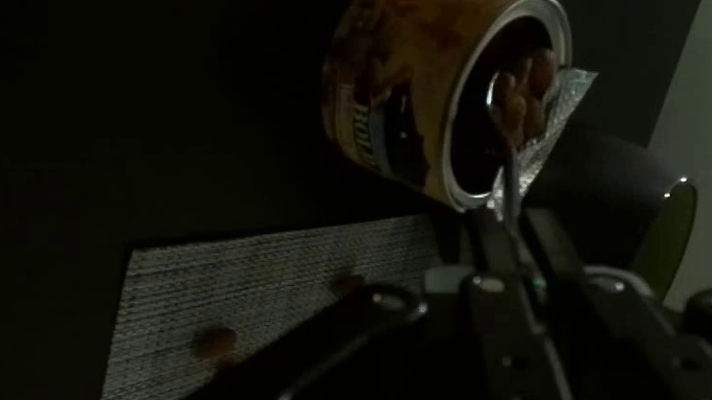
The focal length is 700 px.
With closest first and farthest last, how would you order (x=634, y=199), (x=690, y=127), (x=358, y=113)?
(x=358, y=113)
(x=634, y=199)
(x=690, y=127)

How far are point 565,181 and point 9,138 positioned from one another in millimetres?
215

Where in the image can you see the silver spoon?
[511,181]

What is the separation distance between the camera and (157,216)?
0.231 meters

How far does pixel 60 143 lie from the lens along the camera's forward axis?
0.647 feet

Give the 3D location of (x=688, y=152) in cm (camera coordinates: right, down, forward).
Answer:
(32.5, -4.7, 67.7)

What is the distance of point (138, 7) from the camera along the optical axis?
199 mm

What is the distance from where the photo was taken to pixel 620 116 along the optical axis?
0.514 meters

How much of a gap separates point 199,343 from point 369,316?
0.544ft

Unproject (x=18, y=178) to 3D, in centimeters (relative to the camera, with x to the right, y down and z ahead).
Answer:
(-9.1, -0.6, 19.3)

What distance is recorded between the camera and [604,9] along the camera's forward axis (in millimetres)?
430

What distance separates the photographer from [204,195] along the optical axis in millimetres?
243

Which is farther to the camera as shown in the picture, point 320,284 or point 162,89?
point 320,284

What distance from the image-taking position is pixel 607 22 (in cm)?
44.1

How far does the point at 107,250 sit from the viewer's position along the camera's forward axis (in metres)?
0.222

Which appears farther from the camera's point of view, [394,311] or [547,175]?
[547,175]

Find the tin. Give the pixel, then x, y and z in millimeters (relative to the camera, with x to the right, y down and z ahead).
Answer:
(396, 81), at (14, -40, 233)

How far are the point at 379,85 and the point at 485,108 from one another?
0.037 metres

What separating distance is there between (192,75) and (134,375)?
106mm
